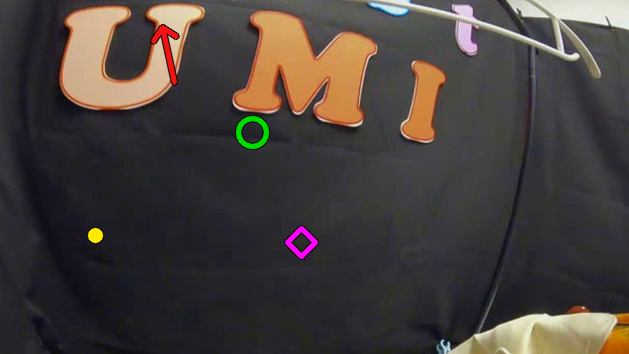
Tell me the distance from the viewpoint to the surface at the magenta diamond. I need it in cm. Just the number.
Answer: 80.2
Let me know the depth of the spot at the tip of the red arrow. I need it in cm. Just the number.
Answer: 63.0
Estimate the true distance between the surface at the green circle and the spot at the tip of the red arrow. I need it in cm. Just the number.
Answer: 37.1
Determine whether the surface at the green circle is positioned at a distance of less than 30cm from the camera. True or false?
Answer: false
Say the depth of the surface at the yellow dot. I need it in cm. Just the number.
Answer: 62.9
